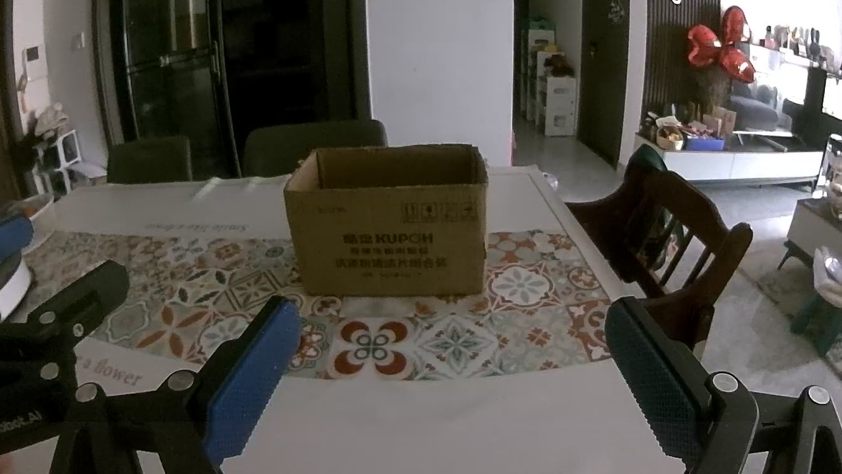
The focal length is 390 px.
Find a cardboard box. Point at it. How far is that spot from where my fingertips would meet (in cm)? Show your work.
Where the fingertips would meet: pixel (456, 292), depth ≈ 12.9 cm
Cardboard box: pixel (388, 220), depth ≈ 42.1 cm
Forward = object depth − fingertip depth = 42.1 − 12.9 = 29.2 cm
Right of the fingertips ≈ -7.2 cm
Down from the fingertips ≈ 0.2 cm
Straight-line distance = √(forward² + right² + down²) = √(29.2² + (-7.2)² + 0.2²) = 30.1 cm
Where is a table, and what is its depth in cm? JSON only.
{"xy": [447, 457], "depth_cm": 26.6}
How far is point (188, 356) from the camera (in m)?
0.341
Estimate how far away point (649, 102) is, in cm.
241.5
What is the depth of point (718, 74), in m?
2.169
